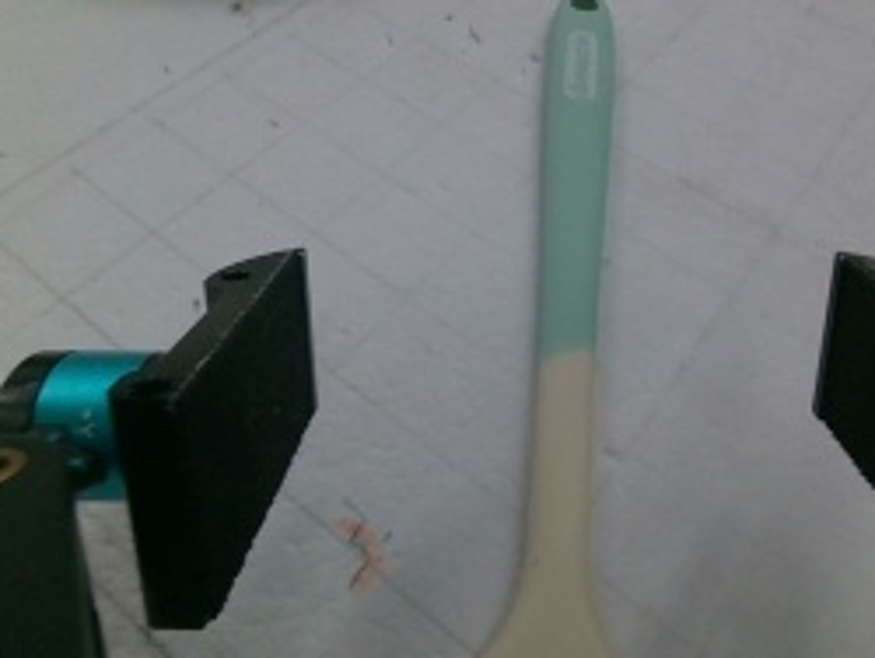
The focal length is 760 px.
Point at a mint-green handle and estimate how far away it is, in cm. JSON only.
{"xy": [579, 43], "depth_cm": 17.8}
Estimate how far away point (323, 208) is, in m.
0.15
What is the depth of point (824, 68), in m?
0.19
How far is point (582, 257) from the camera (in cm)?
14.2
